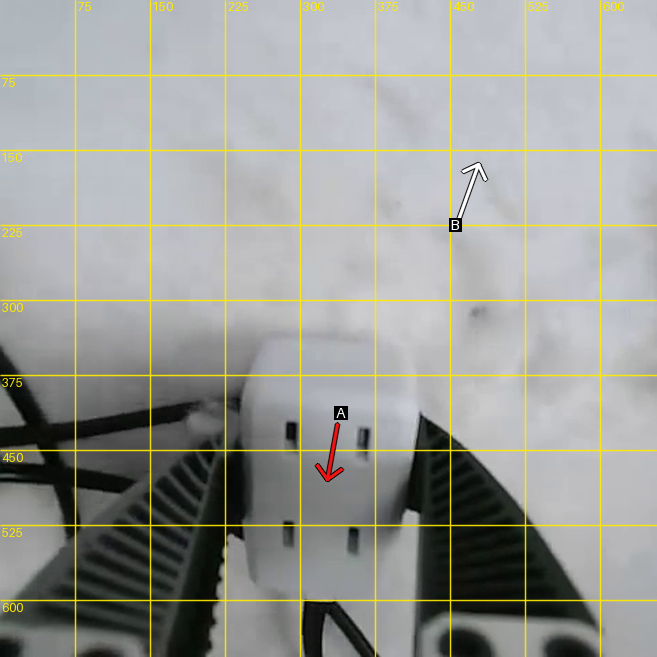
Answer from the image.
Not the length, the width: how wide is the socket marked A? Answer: Approx. 0.031 metres.
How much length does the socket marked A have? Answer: Approx. 0.054 metres.
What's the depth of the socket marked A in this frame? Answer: Approx. 0.117 metres.
